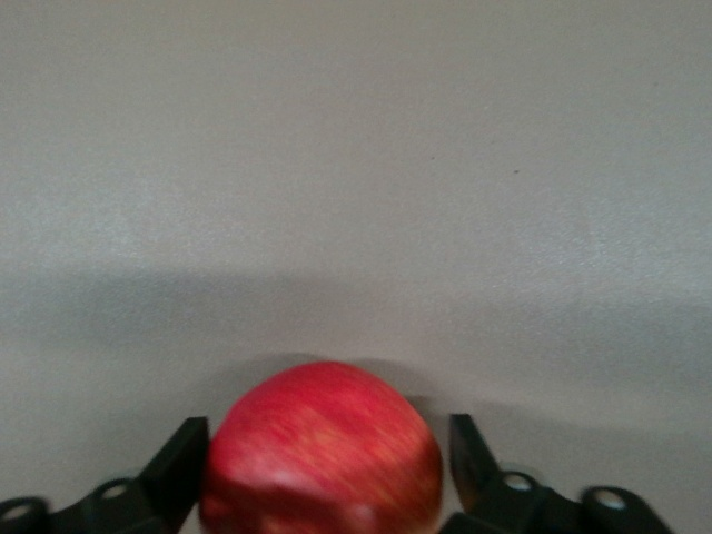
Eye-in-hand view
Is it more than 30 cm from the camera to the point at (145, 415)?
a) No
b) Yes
a
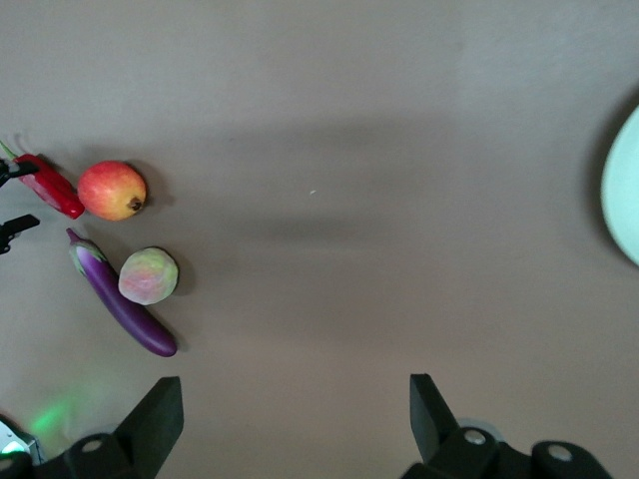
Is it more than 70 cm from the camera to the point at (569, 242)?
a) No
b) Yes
a
